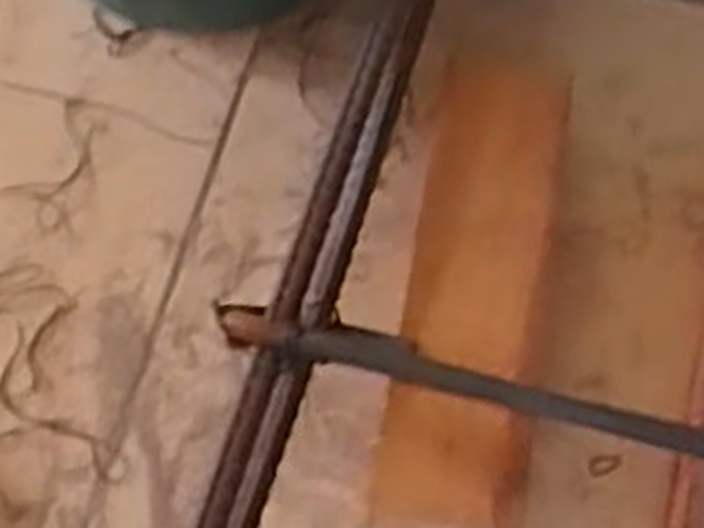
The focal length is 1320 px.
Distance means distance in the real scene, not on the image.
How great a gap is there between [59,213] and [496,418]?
8.80 inches

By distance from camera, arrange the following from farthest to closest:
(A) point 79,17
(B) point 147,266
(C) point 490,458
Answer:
(A) point 79,17
(B) point 147,266
(C) point 490,458

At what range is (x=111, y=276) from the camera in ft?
1.912

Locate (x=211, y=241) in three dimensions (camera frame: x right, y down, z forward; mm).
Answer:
(-63, -10, 595)

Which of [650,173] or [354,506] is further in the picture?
[650,173]

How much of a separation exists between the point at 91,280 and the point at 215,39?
0.484ft

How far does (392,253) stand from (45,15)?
215mm

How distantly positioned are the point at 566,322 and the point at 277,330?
195mm

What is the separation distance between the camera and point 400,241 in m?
0.609

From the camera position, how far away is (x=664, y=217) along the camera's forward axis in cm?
61.6

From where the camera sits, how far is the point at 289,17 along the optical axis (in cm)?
65.9

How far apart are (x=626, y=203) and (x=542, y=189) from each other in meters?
0.067

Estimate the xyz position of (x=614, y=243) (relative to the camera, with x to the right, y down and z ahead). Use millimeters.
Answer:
(121, -9, 608)

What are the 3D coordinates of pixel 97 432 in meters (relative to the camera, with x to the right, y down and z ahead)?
(-0.104, 0.069, 0.544)

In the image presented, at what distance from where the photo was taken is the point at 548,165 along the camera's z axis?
579mm

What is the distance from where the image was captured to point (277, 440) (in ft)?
1.619

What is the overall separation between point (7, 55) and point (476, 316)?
27.4cm

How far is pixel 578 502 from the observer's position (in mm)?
538

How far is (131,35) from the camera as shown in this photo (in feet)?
2.134

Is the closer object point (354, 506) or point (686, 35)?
point (354, 506)

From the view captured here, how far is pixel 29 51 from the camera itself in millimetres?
646

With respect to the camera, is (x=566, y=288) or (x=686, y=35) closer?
(x=566, y=288)

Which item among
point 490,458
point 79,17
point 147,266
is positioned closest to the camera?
point 490,458
